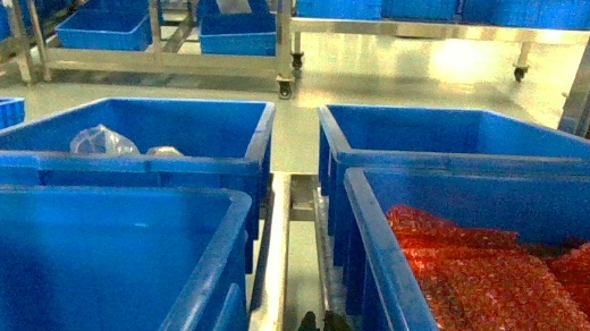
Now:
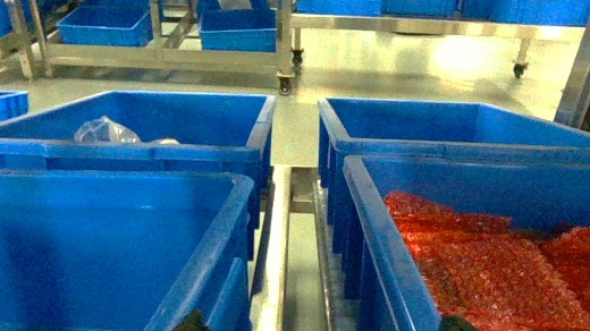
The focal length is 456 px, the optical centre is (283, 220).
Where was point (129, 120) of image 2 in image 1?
[126, 128]
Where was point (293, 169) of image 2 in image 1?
[293, 176]
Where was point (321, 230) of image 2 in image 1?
[322, 240]
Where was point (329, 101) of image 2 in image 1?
[329, 108]
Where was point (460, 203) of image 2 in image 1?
[464, 216]
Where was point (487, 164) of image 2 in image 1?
[492, 177]
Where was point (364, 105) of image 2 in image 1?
[365, 113]
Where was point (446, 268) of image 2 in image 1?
[451, 286]
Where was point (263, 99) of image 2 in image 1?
[262, 106]
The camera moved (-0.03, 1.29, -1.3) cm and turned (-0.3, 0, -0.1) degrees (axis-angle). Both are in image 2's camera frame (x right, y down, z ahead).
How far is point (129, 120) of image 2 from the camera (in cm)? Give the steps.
Match in image 1: (126, 128)
Lens distortion: small
With the camera's turn undone = (126, 128) rotated by (0.3, 0, 0.1) degrees = (126, 125)
Parallax in y = 125 - 120 = 5 px, too small to triangulate
Depth ≈ 94.4 cm
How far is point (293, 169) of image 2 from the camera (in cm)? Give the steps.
Match in image 1: (293, 176)
Lens distortion: small
With the camera's turn undone = (293, 176) rotated by (0.3, 0, 0.1) degrees = (293, 174)
Parallax in y = 174 - 169 = 5 px, too small to triangulate
Depth ≈ 97.1 cm
